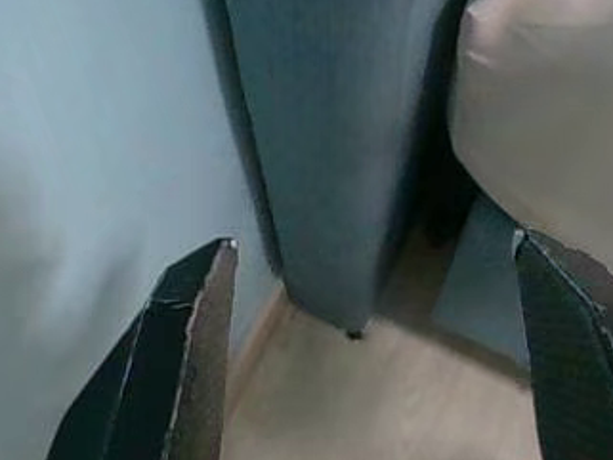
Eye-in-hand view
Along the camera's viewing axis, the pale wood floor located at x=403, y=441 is 751 millimeters out.
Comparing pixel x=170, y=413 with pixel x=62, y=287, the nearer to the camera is pixel x=170, y=413.
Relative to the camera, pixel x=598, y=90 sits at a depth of 338 millimeters.
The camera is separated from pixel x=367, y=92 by 364 millimeters.
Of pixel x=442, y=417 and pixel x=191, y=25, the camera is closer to pixel x=191, y=25.
